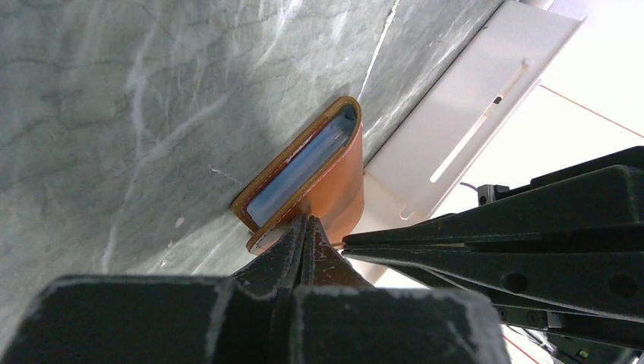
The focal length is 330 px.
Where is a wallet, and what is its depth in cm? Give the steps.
Location: (309, 182)
Opposite edges: (256, 252), (361, 150)
Apparent size = sqrt((361 - 256)^2 + (252 - 150)^2) = 146 px
Physical size ≈ 6.6 cm
Distance from the camera = focal length * physical size / apparent size = 330 * 6.6 / 146 = 14.9 cm
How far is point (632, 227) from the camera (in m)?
0.108
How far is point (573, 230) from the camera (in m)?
0.120
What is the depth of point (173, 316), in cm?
3.2
